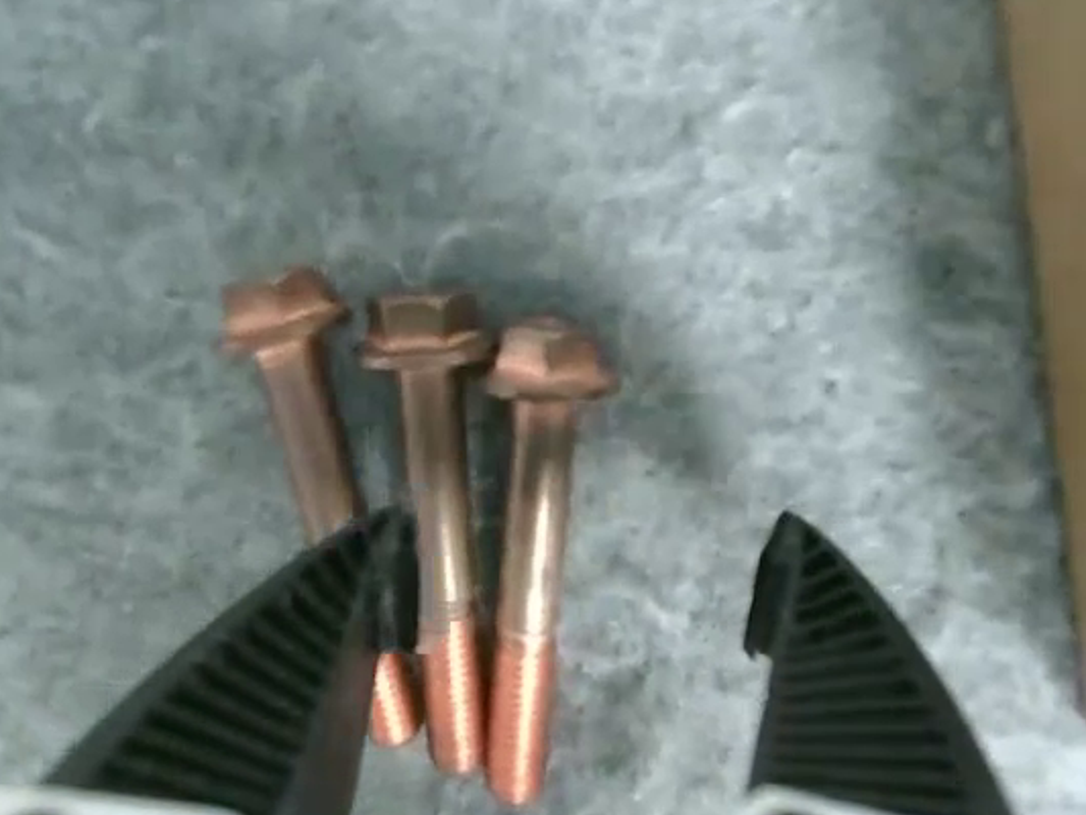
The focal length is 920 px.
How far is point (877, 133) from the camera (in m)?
0.13
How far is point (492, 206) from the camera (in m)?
0.14
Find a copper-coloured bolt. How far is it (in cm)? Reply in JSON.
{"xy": [551, 369], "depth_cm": 12.7}
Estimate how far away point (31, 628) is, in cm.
15.5
